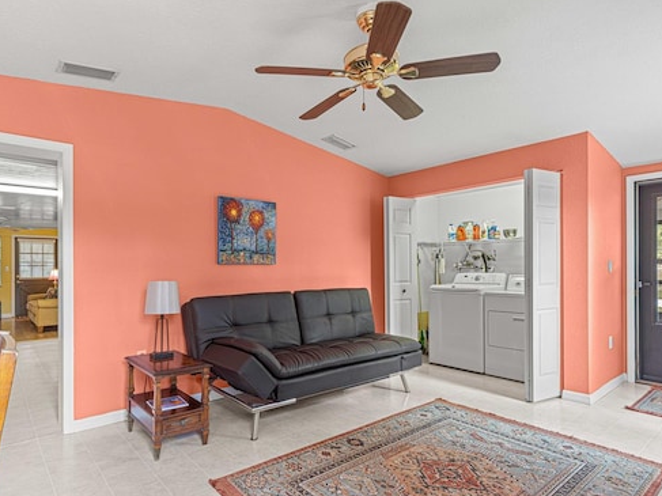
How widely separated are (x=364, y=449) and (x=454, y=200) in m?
4.13

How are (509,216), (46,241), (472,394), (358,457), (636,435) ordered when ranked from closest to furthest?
(358,457), (636,435), (472,394), (509,216), (46,241)

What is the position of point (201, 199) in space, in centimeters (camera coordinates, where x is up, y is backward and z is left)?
(44, -377, 119)

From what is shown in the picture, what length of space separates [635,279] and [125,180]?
5.23 metres

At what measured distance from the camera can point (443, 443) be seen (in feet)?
9.38

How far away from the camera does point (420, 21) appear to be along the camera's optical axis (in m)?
2.44

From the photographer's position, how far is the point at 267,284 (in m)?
4.25

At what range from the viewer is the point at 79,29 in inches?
93.2

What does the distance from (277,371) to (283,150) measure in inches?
95.4

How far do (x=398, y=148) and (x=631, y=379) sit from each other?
355 cm

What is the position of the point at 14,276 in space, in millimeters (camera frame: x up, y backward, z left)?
(-694, -9690, 7667)

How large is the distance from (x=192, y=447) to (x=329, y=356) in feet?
3.93

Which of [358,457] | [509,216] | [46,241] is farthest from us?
[46,241]

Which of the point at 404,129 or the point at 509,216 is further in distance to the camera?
the point at 509,216

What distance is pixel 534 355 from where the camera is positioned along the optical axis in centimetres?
381

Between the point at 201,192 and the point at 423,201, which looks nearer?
the point at 201,192

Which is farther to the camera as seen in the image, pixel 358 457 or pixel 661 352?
pixel 661 352

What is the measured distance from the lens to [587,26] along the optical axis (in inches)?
96.2

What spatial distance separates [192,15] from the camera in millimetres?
2348

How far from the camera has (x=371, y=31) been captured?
1875 millimetres

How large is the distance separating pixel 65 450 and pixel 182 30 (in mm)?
2800

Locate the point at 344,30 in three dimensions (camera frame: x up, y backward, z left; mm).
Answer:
(1299, -2550, -74)

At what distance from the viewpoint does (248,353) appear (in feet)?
9.56
